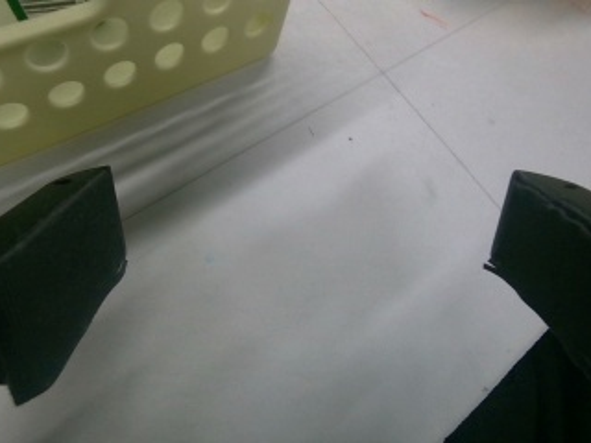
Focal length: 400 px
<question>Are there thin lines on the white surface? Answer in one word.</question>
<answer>Yes</answer>
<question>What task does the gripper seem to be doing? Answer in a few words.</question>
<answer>Hovering open over a white surface</answer>
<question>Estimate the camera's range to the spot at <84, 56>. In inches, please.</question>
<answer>around 3.9 inches</answer>
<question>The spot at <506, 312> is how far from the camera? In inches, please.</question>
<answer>around 5.4 inches</answer>
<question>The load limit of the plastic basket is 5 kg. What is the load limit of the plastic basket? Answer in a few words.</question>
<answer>5 kg</answer>
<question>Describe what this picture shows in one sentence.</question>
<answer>Two dark gripper fingers are held apart over a white surface with thin lines, with part of a pale yellow plastic basket with round holes at the upper left.</answer>
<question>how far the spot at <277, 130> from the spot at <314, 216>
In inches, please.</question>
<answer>around 1.4 inches</answer>
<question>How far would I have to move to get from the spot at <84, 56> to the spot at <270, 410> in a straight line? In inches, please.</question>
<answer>around 4.2 inches</answer>
